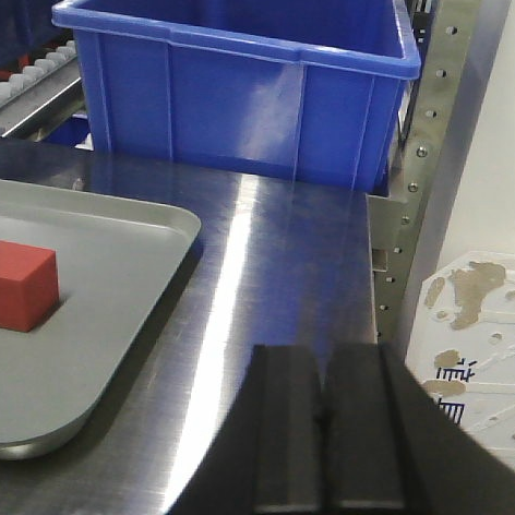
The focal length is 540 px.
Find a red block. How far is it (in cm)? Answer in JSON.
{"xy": [14, 275], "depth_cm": 30.2}
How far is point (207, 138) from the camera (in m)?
0.580
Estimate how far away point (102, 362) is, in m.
0.302
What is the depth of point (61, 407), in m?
0.273
